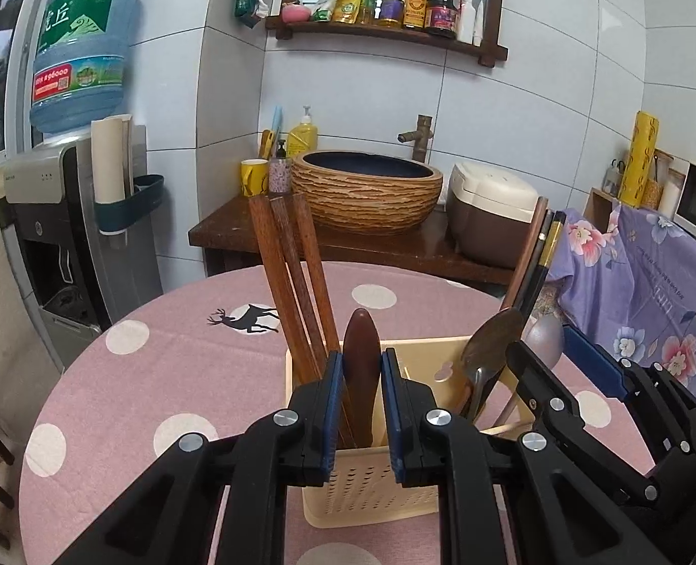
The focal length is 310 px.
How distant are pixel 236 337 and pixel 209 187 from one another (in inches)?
20.23

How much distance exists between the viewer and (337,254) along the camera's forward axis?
2.126ft

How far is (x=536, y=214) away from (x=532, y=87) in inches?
39.50

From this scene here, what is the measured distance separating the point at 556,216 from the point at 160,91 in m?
0.809

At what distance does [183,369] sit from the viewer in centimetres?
32.2

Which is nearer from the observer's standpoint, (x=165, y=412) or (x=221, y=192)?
(x=165, y=412)

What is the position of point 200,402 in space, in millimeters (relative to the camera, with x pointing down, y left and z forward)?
(128, 159, 291)

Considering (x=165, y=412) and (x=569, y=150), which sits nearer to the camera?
(x=165, y=412)

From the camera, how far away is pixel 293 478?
0.063 m

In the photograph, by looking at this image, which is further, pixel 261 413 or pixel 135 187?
pixel 135 187

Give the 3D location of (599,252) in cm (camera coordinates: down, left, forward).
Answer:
(-7.2, -61.0, 57.6)

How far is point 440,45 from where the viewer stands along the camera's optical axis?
0.733 metres

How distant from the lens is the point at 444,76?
32.10 inches

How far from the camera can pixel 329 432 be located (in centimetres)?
7.4

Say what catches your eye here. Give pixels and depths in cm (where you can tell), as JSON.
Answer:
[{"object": "rice cooker", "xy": [494, 213], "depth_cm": 55.6}, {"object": "cream plastic utensil holder", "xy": [372, 482], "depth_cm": 14.1}, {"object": "water dispenser", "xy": [72, 223]}, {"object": "round table", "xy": [158, 370], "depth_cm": 31.4}, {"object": "basin", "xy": [367, 198], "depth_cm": 62.1}]

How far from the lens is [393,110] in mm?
896

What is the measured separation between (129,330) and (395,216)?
21.69 inches

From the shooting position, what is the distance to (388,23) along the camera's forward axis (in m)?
0.675
